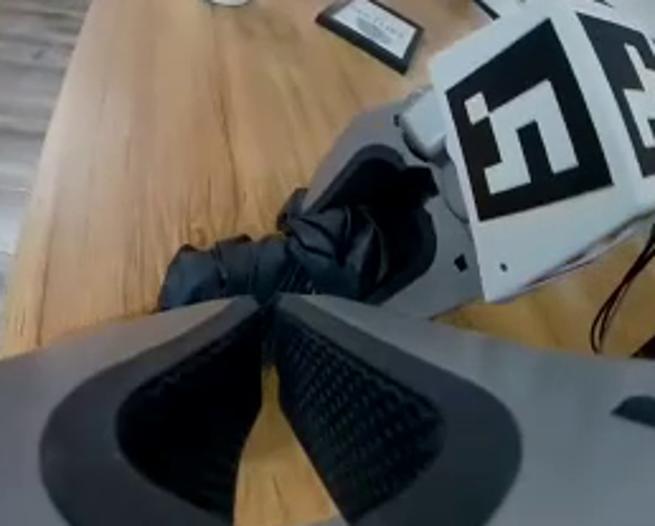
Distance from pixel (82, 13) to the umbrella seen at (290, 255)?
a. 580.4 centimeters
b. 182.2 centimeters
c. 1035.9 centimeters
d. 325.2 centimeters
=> b.
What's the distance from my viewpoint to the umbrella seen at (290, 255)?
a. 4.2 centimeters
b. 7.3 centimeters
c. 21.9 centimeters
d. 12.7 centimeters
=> c.
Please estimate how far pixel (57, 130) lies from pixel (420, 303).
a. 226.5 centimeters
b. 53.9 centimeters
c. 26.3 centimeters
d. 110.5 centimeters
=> c.
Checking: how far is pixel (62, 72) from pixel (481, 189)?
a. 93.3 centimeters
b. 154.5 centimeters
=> b.
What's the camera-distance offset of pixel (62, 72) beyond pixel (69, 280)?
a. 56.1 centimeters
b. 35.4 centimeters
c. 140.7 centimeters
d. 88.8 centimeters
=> d.
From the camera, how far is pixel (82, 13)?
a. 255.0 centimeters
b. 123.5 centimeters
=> b.
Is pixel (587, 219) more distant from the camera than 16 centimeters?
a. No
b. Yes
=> a.
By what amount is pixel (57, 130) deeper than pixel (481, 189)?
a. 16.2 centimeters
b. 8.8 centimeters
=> b.
